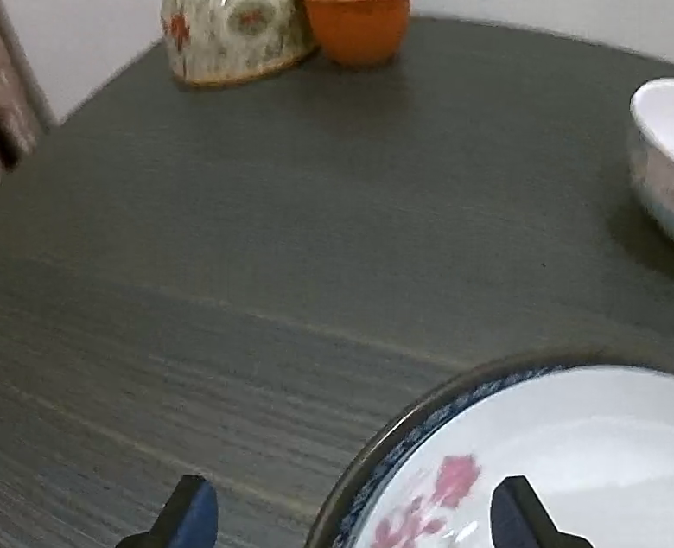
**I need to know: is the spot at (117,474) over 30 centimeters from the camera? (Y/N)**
N

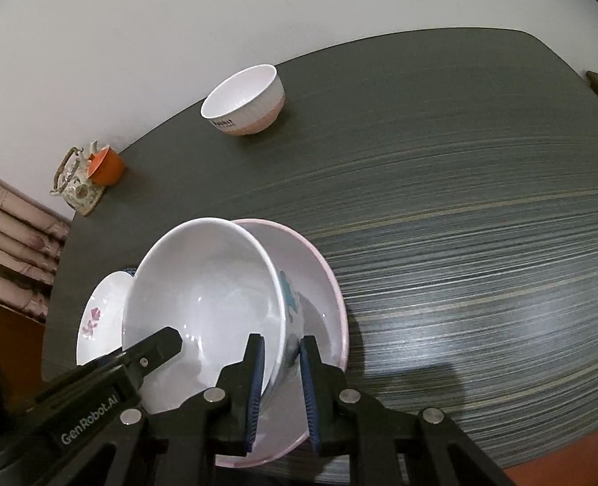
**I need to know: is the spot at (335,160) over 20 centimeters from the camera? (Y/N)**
Y

